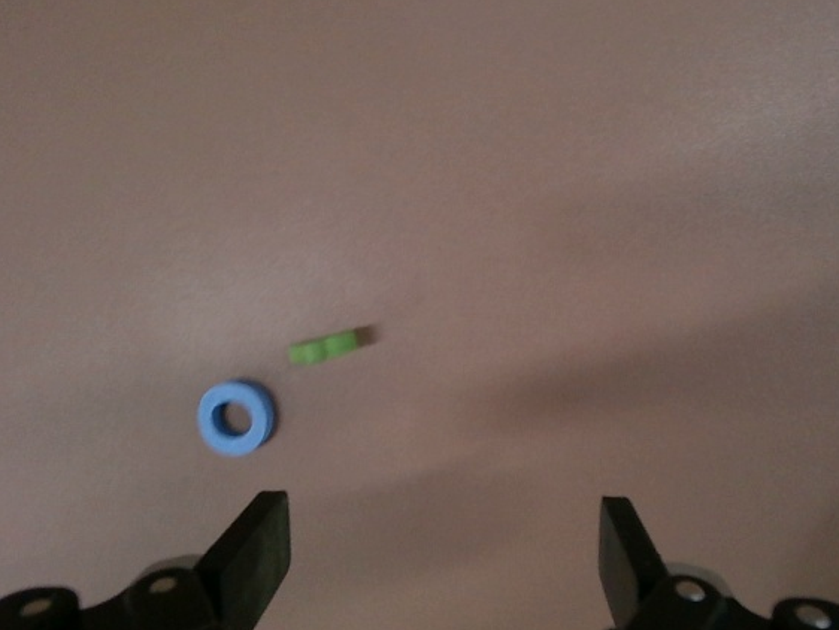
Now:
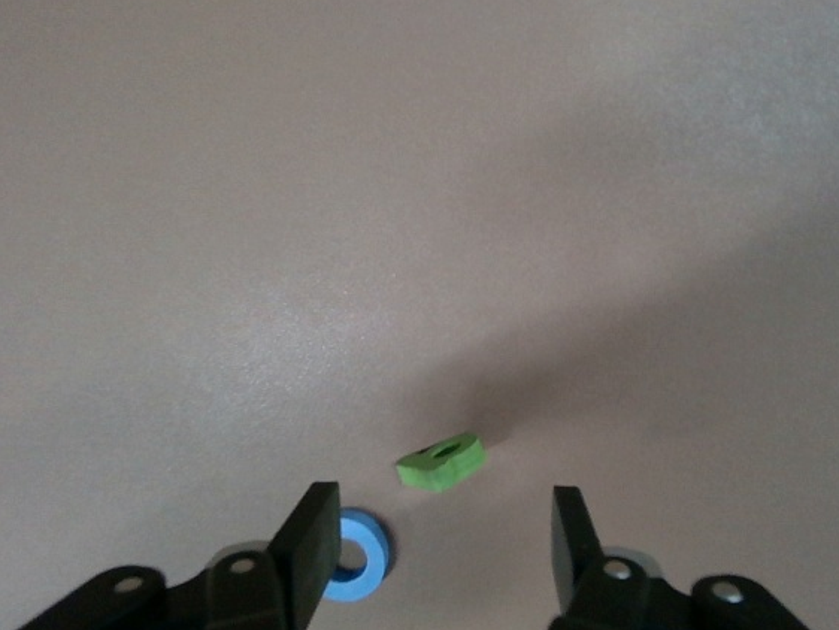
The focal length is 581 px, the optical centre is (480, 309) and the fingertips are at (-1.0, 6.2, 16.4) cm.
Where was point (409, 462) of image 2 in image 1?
[298, 344]
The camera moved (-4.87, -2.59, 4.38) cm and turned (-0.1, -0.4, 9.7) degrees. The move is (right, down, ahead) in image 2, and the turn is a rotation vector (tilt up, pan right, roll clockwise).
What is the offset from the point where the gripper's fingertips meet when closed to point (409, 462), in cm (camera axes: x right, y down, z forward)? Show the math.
In image 1: (298, 344)
Lens distortion: small
Without the rotation = (298, 344) rotated by (0.1, 0.4, -9.7) degrees = (311, 373)
Disparity in x = 311 - 409 = -98 px
Pixels from centre = 311 - 480 = -169 px
Depth = (focal length * move right - pixels from centre * move ahead) / disparity = (581 * (-4.87) - (-169) * 4.38) / (-98) = (-2829.47 - (-740.22)) / (-98) = -2089.25 / (-98) = 21.3 cm
Right of the camera = (x - centre x) * depth / focal length = (409 - 480) * 21.3 / 581 = -2.6 cm
Down from the camera = (y - centre y) * depth / focal length = (462 - 309) * 21.3 / 581 = 5.6 cm
Offset = (right, down, depth) - fingertips = (-2.6, 5.6, 21.3) - (-1.0, 6.2, 16.4) = (-1.6, -0.6, 4.9) cm
Is that point where the fingertips would close? no
